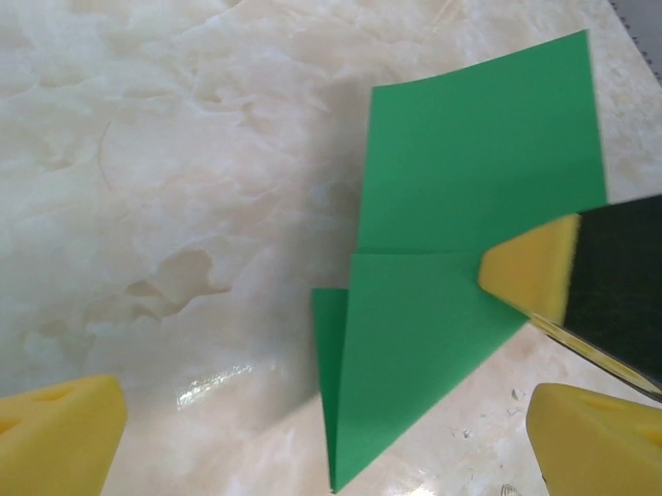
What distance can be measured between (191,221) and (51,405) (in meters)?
0.136

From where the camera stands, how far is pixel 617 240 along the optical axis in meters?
0.101

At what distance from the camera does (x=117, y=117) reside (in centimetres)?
20.4

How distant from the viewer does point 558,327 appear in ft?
0.344

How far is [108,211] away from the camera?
188 millimetres

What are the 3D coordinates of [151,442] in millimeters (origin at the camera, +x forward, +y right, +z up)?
(167, -72, -80)

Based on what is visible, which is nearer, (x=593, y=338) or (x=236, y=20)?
(x=593, y=338)

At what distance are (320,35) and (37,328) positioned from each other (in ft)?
0.797

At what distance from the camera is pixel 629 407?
7.7 centimetres

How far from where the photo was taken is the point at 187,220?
0.202 metres

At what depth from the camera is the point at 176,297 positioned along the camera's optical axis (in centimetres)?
18.9

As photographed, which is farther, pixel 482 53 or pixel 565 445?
pixel 482 53

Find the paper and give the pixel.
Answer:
(445, 207)

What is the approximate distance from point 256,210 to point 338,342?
82mm

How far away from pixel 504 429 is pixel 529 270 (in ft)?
0.551

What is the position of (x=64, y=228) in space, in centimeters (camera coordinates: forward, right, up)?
(17.9, -11.5, 1.0)

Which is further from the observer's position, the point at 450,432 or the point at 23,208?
the point at 450,432

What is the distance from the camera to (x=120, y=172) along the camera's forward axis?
19.6 centimetres
